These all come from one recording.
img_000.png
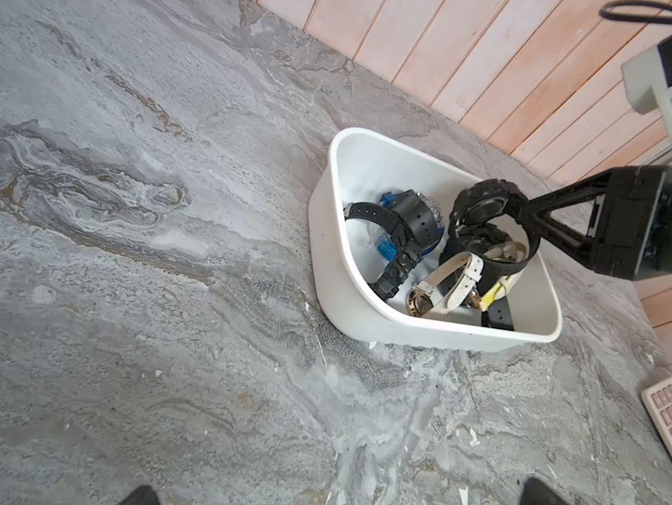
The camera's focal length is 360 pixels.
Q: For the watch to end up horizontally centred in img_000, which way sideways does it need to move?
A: left
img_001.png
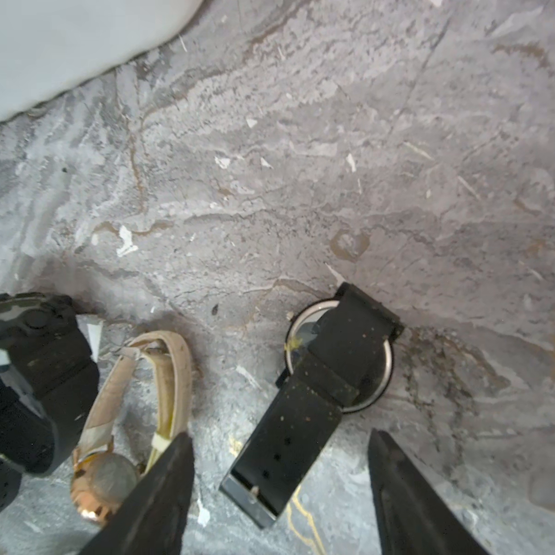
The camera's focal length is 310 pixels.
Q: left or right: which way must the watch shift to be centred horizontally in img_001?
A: right
